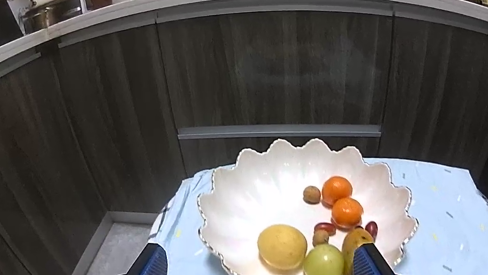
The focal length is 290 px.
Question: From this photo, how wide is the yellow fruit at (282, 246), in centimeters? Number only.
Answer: 5.7

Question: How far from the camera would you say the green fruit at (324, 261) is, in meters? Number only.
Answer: 0.305

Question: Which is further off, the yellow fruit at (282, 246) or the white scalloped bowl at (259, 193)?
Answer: white scalloped bowl

